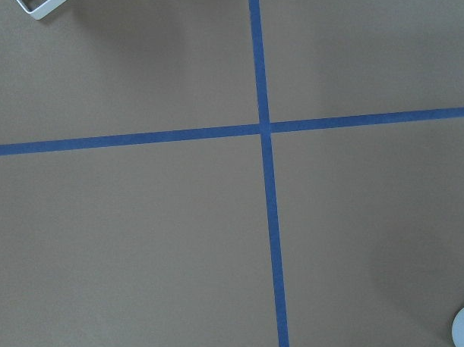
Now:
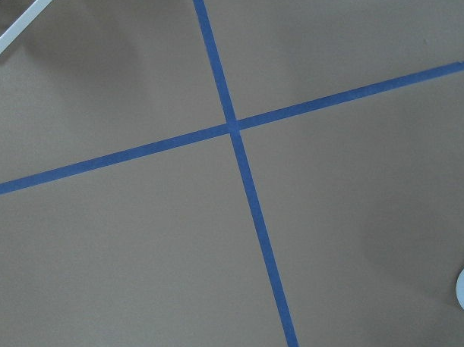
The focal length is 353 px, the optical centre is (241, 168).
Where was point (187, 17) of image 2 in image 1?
[239, 11]
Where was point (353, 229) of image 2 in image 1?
[364, 249]
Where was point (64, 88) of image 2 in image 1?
[106, 59]
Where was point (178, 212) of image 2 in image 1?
[195, 202]
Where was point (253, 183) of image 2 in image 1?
[274, 187]
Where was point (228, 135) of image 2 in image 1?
[258, 135]
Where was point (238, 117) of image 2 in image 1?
[271, 120]
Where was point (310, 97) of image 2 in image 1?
[345, 112]
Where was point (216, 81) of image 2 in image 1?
[257, 80]
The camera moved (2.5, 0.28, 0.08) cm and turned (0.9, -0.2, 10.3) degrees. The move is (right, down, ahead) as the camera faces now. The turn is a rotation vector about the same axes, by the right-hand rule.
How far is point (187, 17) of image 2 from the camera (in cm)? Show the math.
In image 1: (239, 11)
Lens distortion: small
Corrected for the turn = (239, 11) rotated by (-0.9, 0.2, -10.3) degrees = (213, 20)
Shift in x = 213 - 187 = 26 px
Pixels from centre = 213 - 241 = -28 px
Depth = (focal length * move right - pixels from centre * move ahead) / shift = (353 * 2.5 - (-28) * 0.08) / 26 = (882.5 - (-2.24)) / 26 = 884.74 / 26 = 34.0 cm
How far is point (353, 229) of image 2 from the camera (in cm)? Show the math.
In image 1: (364, 249)
Lens distortion: small
Corrected for the turn = (364, 249) rotated by (-0.9, 0.2, -10.3) degrees = (379, 231)
Shift in x = 379 - 353 = 26 px
Pixels from centre = 379 - 241 = 138 px
Depth = (focal length * move right - pixels from centre * move ahead) / shift = (353 * 2.5 - 138 * 0.08) / 26 = (882.5 - 11.04) / 26 = 871.46 / 26 = 33.5 cm
